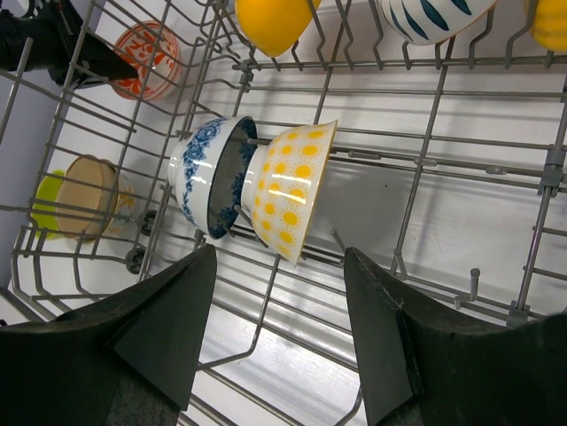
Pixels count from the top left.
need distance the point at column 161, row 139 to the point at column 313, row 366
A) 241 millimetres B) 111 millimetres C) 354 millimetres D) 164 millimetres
C
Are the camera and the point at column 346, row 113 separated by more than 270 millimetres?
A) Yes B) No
A
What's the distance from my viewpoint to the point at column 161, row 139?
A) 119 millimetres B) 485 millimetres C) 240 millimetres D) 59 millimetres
B
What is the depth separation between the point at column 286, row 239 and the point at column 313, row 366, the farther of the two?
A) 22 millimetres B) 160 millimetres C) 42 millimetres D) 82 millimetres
D
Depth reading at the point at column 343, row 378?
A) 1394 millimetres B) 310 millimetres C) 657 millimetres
B
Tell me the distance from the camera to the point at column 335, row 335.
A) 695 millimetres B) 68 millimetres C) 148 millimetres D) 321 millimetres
D
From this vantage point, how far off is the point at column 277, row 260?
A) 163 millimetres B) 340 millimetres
B
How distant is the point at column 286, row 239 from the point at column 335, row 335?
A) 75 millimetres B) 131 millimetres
B
